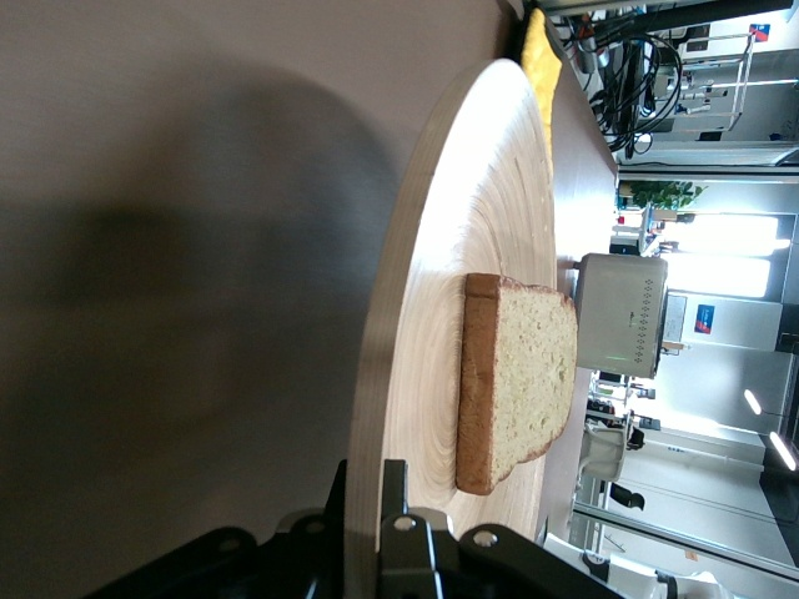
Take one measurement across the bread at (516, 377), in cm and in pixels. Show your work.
Actual size ≈ 9.8 cm
Endpoints: (512, 470), (522, 283)
Size in the image = sqrt((522 - 512)^2 + (470 - 283)^2) = 187 px
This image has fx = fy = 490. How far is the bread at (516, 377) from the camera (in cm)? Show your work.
Distance from the camera = focal length * actual size / size in the image = 490 * 9.8 / 187 = 25.7 cm
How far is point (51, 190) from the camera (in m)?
0.134
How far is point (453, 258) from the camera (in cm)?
21.6
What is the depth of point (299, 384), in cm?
24.5
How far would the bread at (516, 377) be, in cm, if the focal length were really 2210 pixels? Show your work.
Distance from the camera = focal length * actual size / size in the image = 2210 * 9.8 / 187 = 115.8 cm
